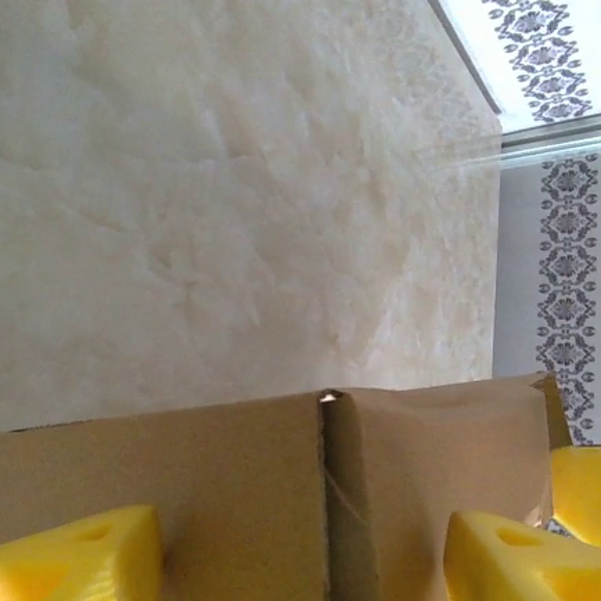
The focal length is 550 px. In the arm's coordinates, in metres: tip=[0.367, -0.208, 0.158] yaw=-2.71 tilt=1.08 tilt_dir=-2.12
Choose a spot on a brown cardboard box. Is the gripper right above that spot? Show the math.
Brown cardboard box: at (306, 506)
Going straight down, the gripper lands at: (304, 535)
Gap right in the picture ≈ -0.011 m
Gap up in the picture ≈ 0.009 m
Picture right, in the arm's axes = (cos(yaw), sin(yaw)) = (cos(-2.71), sin(-2.71)) = (-0.908, -0.418)
Picture up, in the arm's axes = (-sin(yaw), cos(yaw)) = (0.418, -0.908)
Move = gap right × picture right + gap up × picture up = -0.011 × (-0.908, -0.418) + 0.009 × (0.418, -0.908) = (0.014, -0.004) m
Target = tip + move = (0.367, -0.208) + (0.014, -0.004) = (0.381, -0.212) m
Length of the move = √(0.014² + (-0.004)²) = 0.015 m
Lined up (within 0.02 m)? 0.015 < 0.02, so yes
